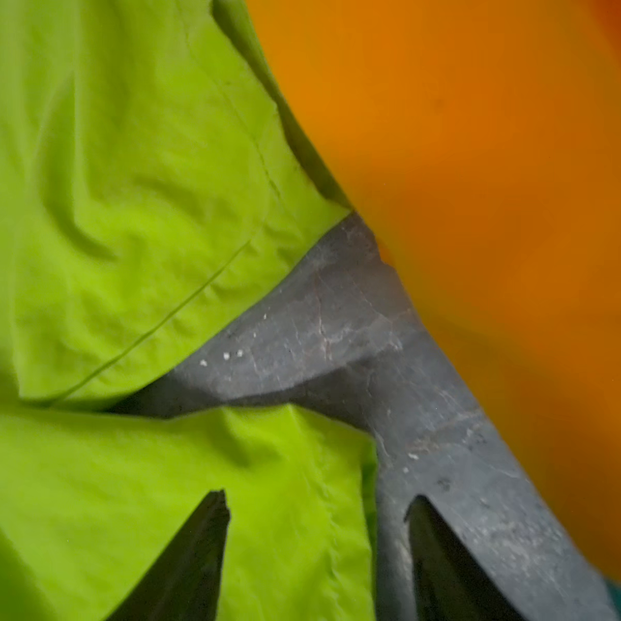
Is the green cloth at 82,197 beyond where the jaws end up after a 23 cm advance along their pointing direction?
Options: No | Yes
=> No
Calculate the tool-frame translation, excluding approach, that aligns the gripper with the green cloth at 82,197.
Options: left 11.3 cm / up 5.7 cm | left 11.3 cm / down 5.7 cm | right 11.3 cm / up 5.7 cm | right 11.3 cm / down 5.7 cm
=> left 11.3 cm / up 5.7 cm
